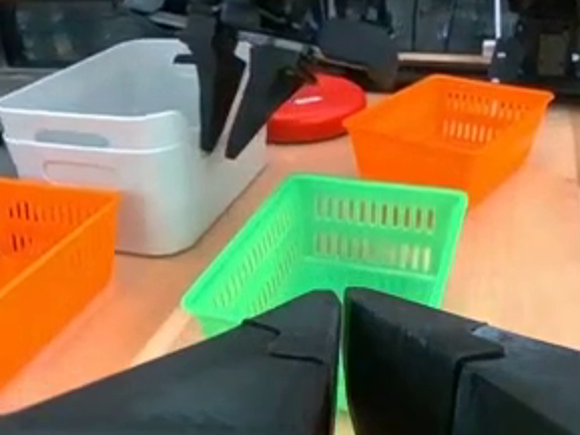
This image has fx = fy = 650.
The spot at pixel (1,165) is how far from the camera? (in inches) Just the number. 105.2
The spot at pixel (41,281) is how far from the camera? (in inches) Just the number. 14.1
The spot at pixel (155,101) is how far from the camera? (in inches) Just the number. 23.5
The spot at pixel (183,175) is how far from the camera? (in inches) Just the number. 17.0
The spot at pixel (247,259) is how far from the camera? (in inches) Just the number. 14.4
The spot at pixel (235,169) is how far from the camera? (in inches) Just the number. 20.0
